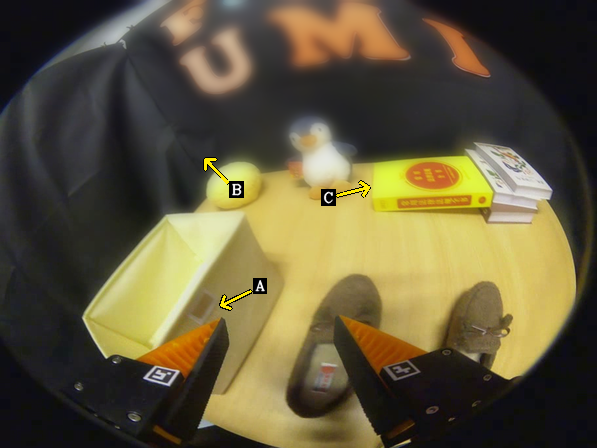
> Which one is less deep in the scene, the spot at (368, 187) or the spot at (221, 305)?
the spot at (221, 305)
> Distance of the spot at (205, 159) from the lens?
~949mm
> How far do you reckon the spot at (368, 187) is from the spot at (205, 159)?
~804mm
